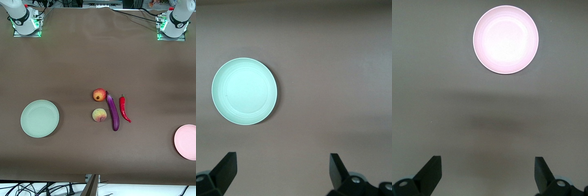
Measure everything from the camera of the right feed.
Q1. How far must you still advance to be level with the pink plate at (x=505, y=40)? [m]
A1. ~0.347 m

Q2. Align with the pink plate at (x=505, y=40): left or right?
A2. right

